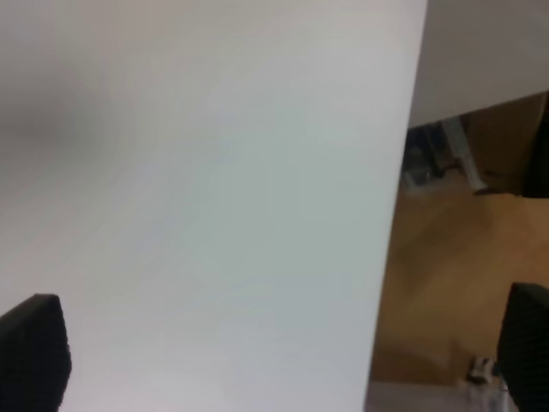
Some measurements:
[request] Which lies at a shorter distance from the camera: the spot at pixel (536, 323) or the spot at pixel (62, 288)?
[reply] the spot at pixel (536, 323)
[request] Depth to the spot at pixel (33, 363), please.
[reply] about 10.0 cm
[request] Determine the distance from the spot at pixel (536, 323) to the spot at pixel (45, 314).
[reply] about 10.1 cm
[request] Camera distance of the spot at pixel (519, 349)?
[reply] about 11.4 cm
